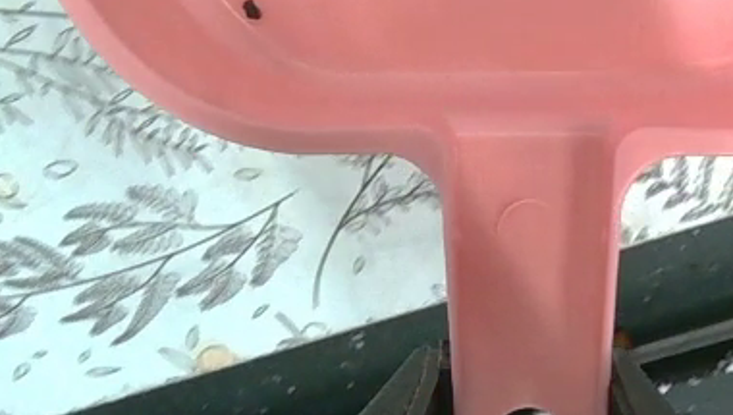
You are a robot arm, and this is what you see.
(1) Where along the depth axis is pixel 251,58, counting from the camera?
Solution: 13.9 centimeters
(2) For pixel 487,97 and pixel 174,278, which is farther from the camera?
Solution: pixel 174,278
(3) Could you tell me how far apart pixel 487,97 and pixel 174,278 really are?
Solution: 12.4 centimeters
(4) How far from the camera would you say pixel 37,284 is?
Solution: 23.4 centimeters
